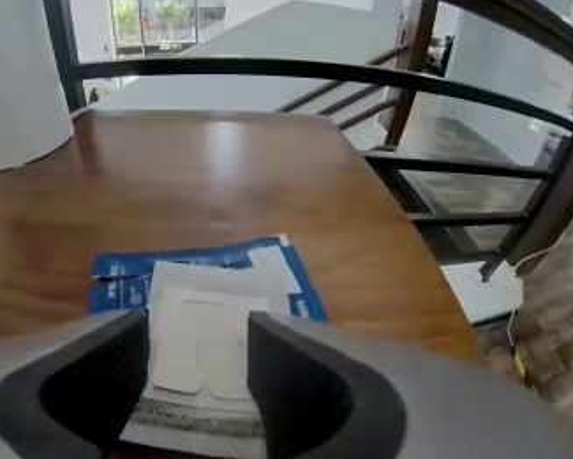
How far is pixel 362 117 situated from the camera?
2.130m

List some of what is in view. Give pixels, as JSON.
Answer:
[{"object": "blue packet", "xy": [288, 270]}]

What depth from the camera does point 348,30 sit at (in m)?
1.664

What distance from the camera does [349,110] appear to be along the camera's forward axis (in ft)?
6.928

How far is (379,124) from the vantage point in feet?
7.252

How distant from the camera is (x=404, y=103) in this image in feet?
6.812

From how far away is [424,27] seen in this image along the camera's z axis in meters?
1.669

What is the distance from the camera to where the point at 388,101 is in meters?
2.116
